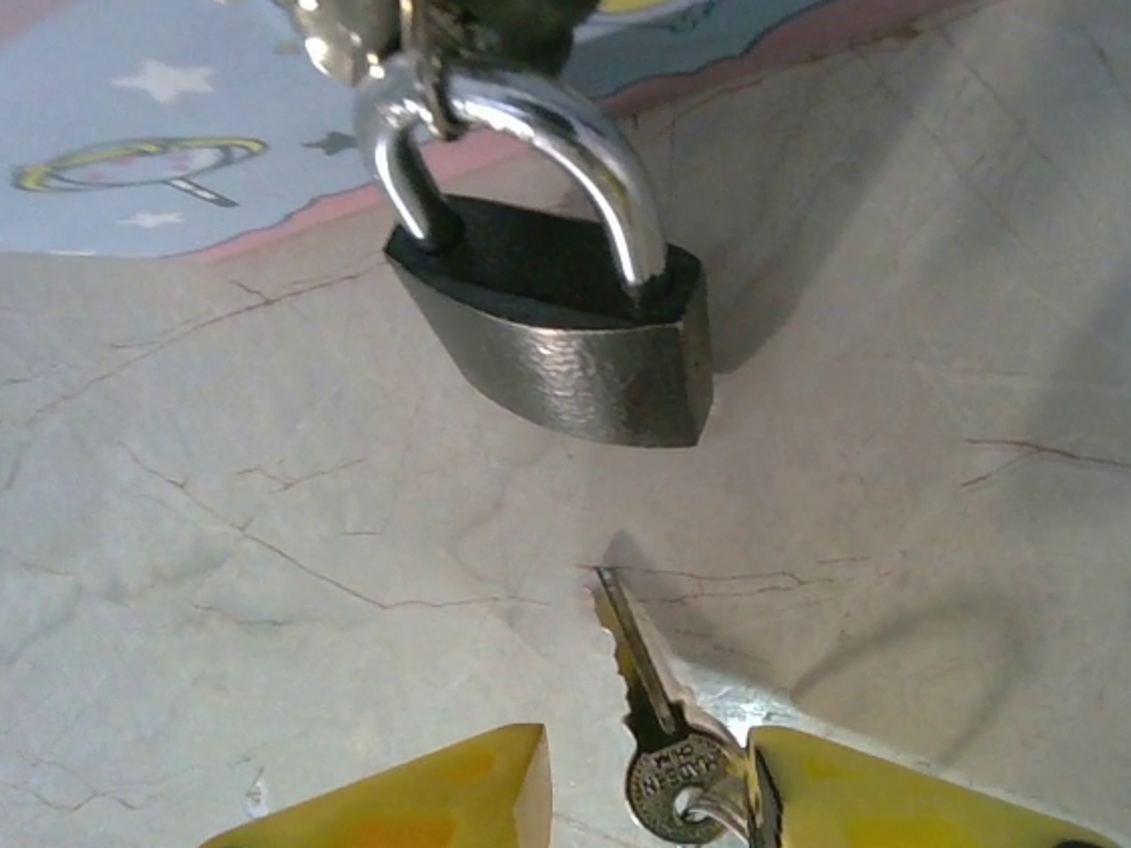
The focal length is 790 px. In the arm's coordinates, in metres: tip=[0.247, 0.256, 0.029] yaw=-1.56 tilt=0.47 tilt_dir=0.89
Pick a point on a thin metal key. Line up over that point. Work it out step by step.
Thin metal key: pixel (680, 756)
Where the gripper would land: (684, 712)
Error right in the picture ≈ 0.000 m
Error up in the picture ≈ -0.006 m
Picture right, in the arm's axes = (cos(yaw), sin(yaw)) = (cos(-1.56), sin(-1.56)) = (0.011, -1.000)
Picture up, in the arm's axes = (-sin(yaw), cos(yaw)) = (1.000, 0.011)
Move = error right * picture right + error up * picture up = 0.000 * (0.011, -1.000) + (-0.006) * (1.000, 0.011) = (-0.006, 0.000) m
Goal = tip + move = (0.247, 0.256) + (-0.006, 0.000) = (0.241, 0.256) m
Distance to move = sqrt((-0.006)^2 + 0.000^2) = 0.006 m
Already lined up (within 0.02 m)? 0.006 < 0.02, so yes
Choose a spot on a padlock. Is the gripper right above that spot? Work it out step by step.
Padlock: pixel (573, 320)
Where the gripper would land: (684, 712)
Error right in the picture ≈ -0.001 m
Error up in the picture ≈ 0.051 m
Picture right, in the arm's axes = (cos(yaw), sin(yaw)) = (cos(-1.56), sin(-1.56)) = (0.011, -1.000)
Picture up, in the arm's axes = (-sin(yaw), cos(yaw)) = (1.000, 0.011)
Move = error right * picture right + error up * picture up = -0.001 * (0.011, -1.000) + 0.051 * (1.000, 0.011) = (0.051, 0.002) m
Goal = tip + move = (0.247, 0.256) + (0.051, 0.002) = (0.298, 0.258) m
Distance to move = sqrt(0.051^2 + 0.002^2) = 0.051 m
Lined up (within 0.02 m)? 0.051 >= 0.02, so no
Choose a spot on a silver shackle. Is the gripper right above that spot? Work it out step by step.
Silver shackle: pixel (525, 105)
Where the gripper would land: (684, 712)
Error right in the picture ≈ 0.002 m
Error up in the picture ≈ 0.066 m
Picture right, in the arm's axes = (cos(yaw), sin(yaw)) = (cos(-1.56), sin(-1.56)) = (0.011, -1.000)
Picture up, in the arm's axes = (-sin(yaw), cos(yaw)) = (1.000, 0.011)
Move = error right * picture right + error up * picture up = 0.002 * (0.011, -1.000) + 0.066 * (1.000, 0.011) = (0.066, -0.001) m
Goal = tip + move = (0.247, 0.256) + (0.066, -0.001) = (0.313, 0.255) m
Distance to move = sqrt(0.066^2 + (-0.001)^2) = 0.066 m
Lined up (within 0.02 m)? 0.066 >= 0.02, so no
